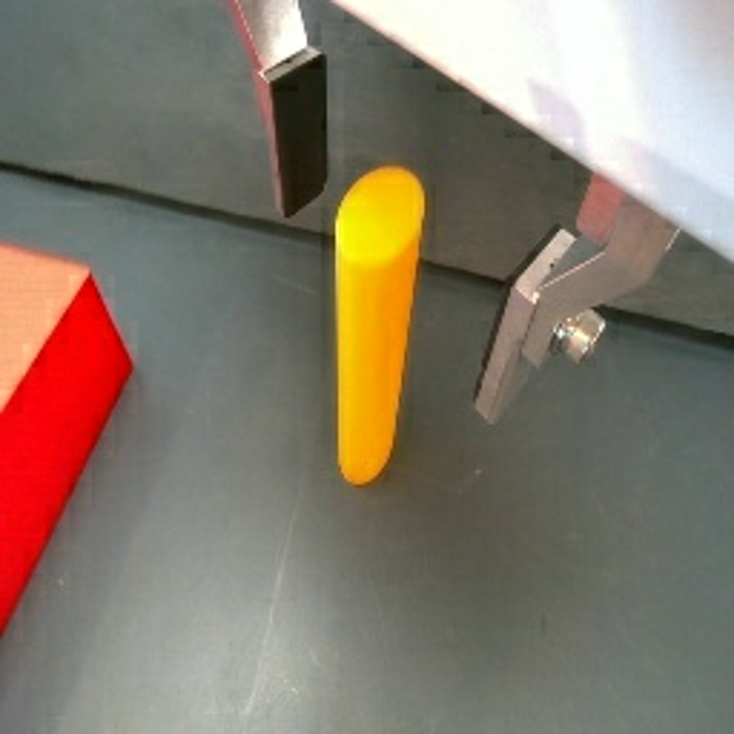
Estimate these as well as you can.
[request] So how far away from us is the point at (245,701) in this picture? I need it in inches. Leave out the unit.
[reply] 6.3
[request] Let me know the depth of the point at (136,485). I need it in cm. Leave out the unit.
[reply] 19.7
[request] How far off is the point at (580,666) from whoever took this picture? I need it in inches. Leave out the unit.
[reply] 6.6
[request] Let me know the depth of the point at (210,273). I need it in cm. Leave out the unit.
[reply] 25.6
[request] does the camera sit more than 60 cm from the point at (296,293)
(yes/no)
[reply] no
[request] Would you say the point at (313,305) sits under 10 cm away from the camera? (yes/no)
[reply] no
